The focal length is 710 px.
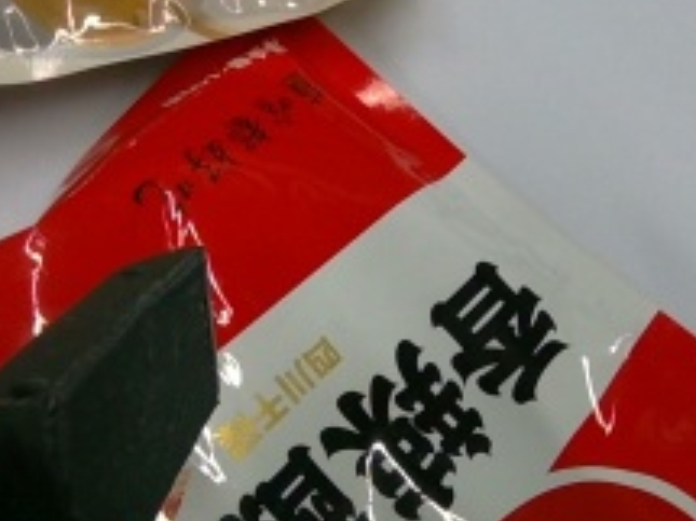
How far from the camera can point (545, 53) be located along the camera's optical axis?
0.643 feet

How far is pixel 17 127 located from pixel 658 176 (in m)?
0.155

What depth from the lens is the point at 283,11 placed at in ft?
0.535

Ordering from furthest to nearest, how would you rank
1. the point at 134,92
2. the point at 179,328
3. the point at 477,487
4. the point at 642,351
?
the point at 134,92, the point at 642,351, the point at 477,487, the point at 179,328

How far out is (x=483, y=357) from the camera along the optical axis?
13.9cm

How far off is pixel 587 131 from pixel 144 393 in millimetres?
145

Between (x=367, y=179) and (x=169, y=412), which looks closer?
(x=169, y=412)

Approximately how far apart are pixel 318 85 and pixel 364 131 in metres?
0.016

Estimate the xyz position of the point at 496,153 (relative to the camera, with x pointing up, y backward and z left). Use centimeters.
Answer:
(2.7, -17.5, -3.8)

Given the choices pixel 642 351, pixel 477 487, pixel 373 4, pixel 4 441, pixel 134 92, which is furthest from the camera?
pixel 373 4

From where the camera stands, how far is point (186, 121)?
14.0 centimetres

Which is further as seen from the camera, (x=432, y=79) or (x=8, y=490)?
(x=432, y=79)

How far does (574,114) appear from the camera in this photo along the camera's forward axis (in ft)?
0.609

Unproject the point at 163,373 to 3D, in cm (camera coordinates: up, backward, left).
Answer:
(-1.3, -8.2, 2.0)

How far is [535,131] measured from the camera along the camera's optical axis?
7.12 inches

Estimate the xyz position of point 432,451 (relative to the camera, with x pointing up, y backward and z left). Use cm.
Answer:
(-3.5, -12.9, -1.6)

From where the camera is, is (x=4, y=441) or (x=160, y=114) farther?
(x=160, y=114)

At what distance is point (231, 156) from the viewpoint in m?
0.137

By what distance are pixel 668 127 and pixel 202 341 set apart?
6.03 inches

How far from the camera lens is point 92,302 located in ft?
0.268

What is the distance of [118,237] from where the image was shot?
12.3cm

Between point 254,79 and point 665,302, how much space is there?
0.107 metres

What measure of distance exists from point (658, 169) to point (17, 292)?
0.498ft
